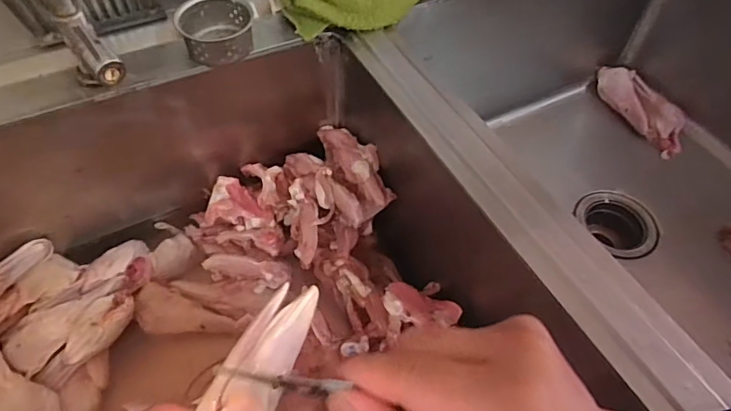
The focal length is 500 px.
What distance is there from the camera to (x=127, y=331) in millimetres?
573

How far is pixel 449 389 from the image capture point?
7.52 inches

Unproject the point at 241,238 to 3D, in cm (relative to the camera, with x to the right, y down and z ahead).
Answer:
(-14.8, 3.9, 59.6)

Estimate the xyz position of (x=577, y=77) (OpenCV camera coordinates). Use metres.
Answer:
(0.399, -0.240, 0.942)

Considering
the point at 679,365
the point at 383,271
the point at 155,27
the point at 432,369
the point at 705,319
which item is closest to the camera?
the point at 432,369

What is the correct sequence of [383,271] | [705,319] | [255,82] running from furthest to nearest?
[705,319]
[255,82]
[383,271]

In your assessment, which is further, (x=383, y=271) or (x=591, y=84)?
(x=591, y=84)

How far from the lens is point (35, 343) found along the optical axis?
1.714ft

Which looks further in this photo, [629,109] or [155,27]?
[629,109]

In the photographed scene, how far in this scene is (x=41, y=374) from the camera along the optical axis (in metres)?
0.514

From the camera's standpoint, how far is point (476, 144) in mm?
446

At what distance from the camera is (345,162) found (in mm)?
566

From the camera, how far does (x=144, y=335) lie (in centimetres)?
57.5

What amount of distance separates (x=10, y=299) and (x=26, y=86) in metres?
0.235

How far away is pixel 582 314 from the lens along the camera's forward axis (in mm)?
349

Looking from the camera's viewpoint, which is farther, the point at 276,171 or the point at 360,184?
the point at 276,171

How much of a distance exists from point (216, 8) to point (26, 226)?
0.334m

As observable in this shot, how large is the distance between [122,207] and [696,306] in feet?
2.771

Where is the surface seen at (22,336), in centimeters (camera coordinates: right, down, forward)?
(-35.7, 13.7, 52.2)

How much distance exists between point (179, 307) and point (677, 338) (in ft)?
1.605

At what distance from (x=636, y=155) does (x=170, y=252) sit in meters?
0.772

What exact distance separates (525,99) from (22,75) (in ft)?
2.959

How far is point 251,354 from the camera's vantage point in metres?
0.212
